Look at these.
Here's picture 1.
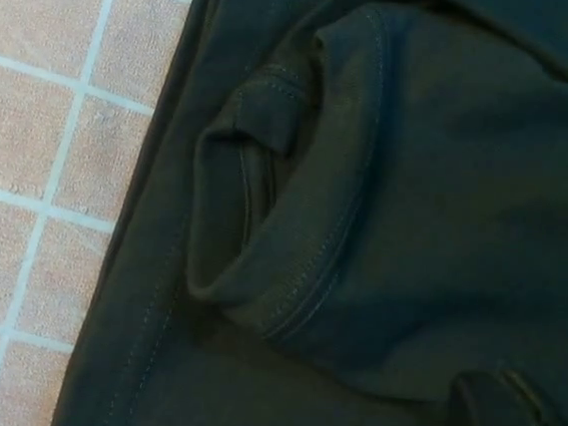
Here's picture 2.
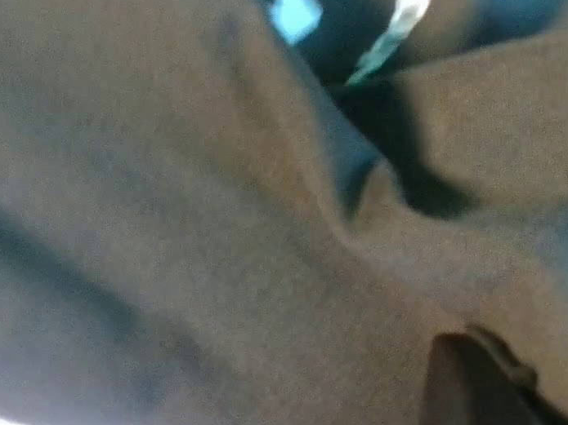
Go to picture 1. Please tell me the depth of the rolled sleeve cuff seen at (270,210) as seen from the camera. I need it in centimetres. 28 centimeters.
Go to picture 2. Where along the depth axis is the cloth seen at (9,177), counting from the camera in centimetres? 12 centimeters.
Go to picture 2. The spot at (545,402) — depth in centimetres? 10 centimeters.
